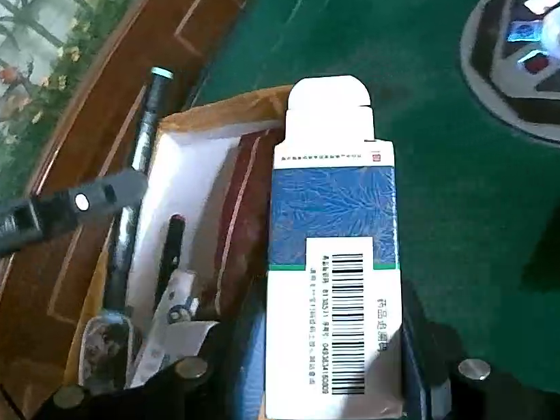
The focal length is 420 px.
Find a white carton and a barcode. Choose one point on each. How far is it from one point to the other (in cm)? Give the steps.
White carton: pixel (335, 279), depth ≈ 10.8 cm
Barcode: pixel (346, 335), depth ≈ 10.2 cm
Gap across the image ≈ 1.4 cm
Depth gap = 10.8 - 10.2 = 0.6 cm
Straight-line distance = √(gap across the image² + depth gap²) = √(1.4² + 0.6²) = 1.5 cm
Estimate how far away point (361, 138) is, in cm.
12.4
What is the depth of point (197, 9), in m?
1.200
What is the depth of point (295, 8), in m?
0.472
